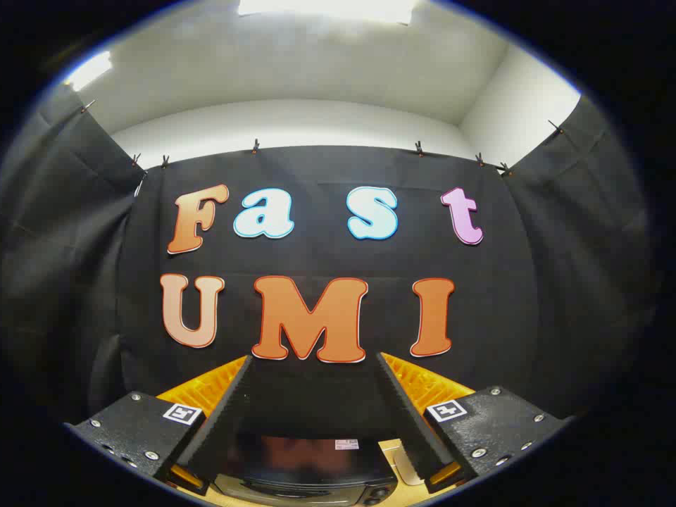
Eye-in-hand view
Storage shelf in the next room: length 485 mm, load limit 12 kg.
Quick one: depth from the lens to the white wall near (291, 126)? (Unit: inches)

68.3 inches.

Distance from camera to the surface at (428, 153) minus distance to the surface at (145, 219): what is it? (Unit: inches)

7.0 inches.

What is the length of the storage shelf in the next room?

485 mm

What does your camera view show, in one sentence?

Your two black and yellow gripper fingers reach toward a black cloth backdrop that has large colourful letters spelling "Fast UMI" on it, with a dark, shiny appliance below.

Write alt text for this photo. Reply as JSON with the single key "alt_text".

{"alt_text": "Fisheye view of colourful cut-out letters spelling 'Fast UMI' on a black backdrop, with two gripper fingers in the foreground"}

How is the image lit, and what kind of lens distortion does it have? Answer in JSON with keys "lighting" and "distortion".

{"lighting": "bright ceiling lights overhead", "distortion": "strong fisheye curve with dark corners"}

